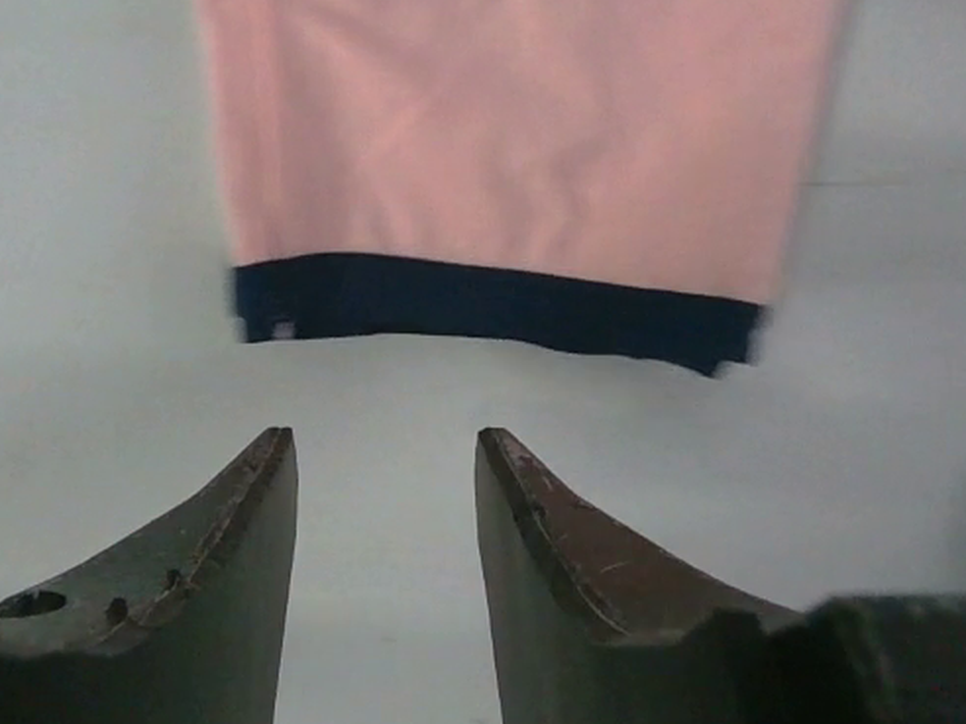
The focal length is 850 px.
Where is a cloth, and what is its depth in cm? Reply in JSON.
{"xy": [523, 50], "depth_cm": 20.8}
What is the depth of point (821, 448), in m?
0.24
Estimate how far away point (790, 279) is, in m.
0.23
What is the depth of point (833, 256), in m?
0.23
